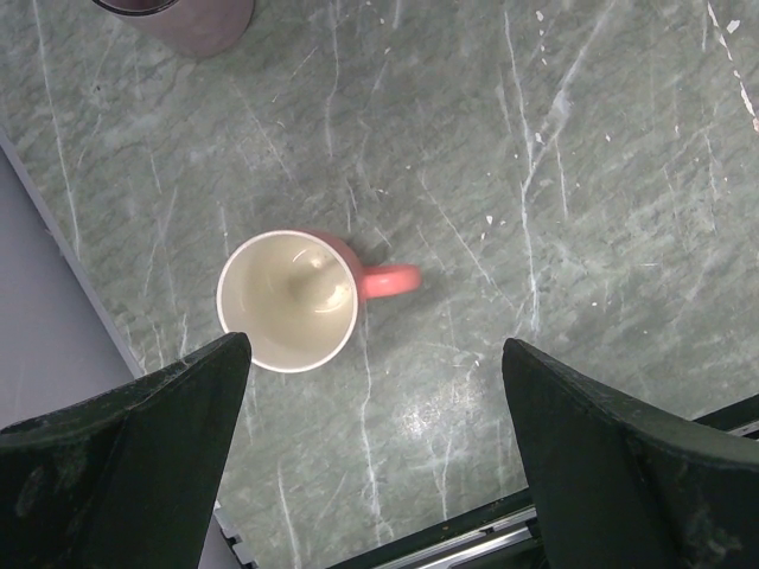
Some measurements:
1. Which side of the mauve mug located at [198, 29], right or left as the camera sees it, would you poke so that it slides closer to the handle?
left
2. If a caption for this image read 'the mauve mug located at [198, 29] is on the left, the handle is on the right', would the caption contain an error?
no
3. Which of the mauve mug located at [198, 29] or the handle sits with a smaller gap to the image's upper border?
the mauve mug
